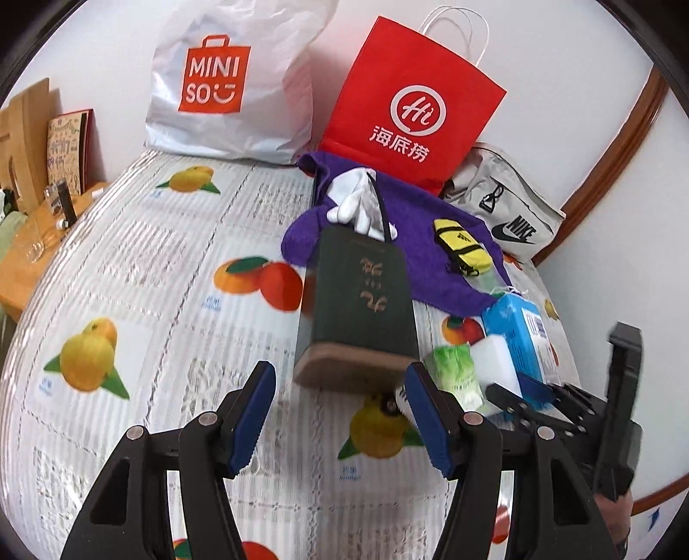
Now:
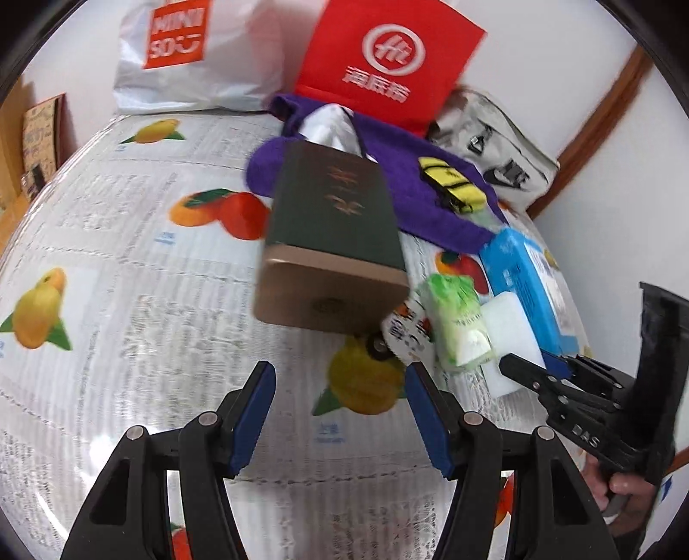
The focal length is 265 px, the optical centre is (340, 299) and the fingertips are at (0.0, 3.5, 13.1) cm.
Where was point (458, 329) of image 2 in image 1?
[455, 393]
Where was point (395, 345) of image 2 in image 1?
[403, 406]
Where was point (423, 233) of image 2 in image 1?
[433, 302]
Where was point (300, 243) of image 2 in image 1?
[336, 338]
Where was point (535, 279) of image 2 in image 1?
[527, 343]
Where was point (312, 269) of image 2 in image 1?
[345, 362]
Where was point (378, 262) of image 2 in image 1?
[397, 352]
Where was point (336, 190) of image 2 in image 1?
[365, 284]
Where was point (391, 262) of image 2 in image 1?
[407, 351]
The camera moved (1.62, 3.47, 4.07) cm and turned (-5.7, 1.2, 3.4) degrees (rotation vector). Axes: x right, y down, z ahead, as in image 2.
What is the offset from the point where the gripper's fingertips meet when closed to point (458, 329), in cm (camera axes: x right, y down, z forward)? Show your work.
Match in image 1: (455, 393)
Lens distortion: too large to triangulate
Depth by eye ≈ 17.9 cm
Right of the camera ≈ 8.6 cm
Down from the camera ≈ 2.2 cm
From the fingertips = (right, down, depth) − fingertips = (8.6, 2.2, 17.9) − (0.0, 3.5, 13.1) = (8.6, -1.3, 4.8) cm
Would closing now pinch that exact spot? no
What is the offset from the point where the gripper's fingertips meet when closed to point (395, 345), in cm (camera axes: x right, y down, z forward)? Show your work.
Match in image 1: (403, 406)
Lens distortion: too large to triangulate
Depth by eye ≈ 17.7 cm
Right of the camera ≈ 3.8 cm
Down from the camera ≈ 3.2 cm
From the fingertips = (right, down, depth) − fingertips = (3.8, 3.2, 17.7) − (0.0, 3.5, 13.1) = (3.8, -0.3, 4.6) cm
Would closing now pinch that exact spot? no
